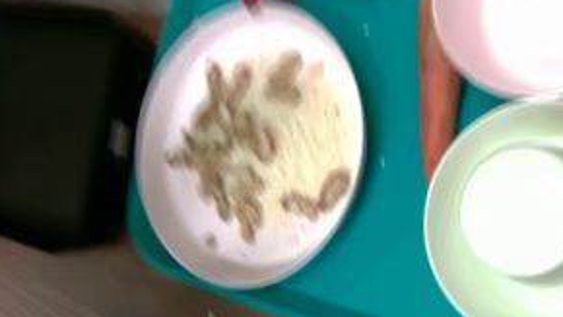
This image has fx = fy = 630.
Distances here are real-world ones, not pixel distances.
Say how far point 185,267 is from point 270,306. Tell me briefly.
The straight-line distance between point 185,267 and point 270,306 is 7.2cm.
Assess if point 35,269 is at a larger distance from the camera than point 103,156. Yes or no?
yes
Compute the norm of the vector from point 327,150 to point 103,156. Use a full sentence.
The vector from point 327,150 to point 103,156 has a length of 18.3cm.
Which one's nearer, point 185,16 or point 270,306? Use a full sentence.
In the comparison between point 185,16 and point 270,306, the closer to the camera is point 270,306.
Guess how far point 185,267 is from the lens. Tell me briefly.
Point 185,267 sits 44.8cm from the camera.
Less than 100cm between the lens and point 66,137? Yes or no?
yes
